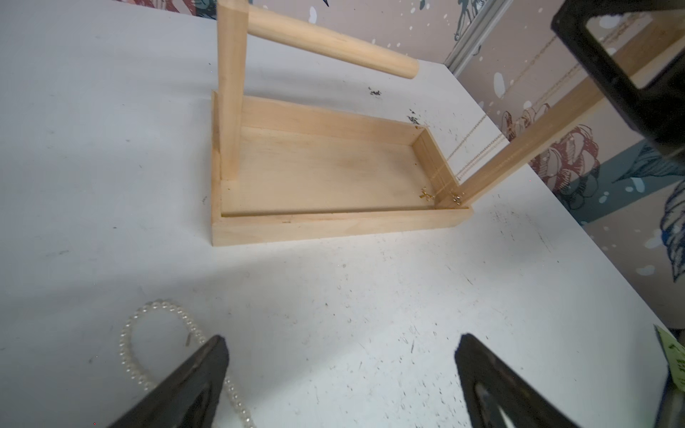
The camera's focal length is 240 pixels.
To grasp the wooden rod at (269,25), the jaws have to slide left.
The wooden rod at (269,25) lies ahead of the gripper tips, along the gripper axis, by 11.2cm.
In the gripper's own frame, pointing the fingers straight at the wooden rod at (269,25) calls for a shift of 4.2cm to the left and 11.5cm up.
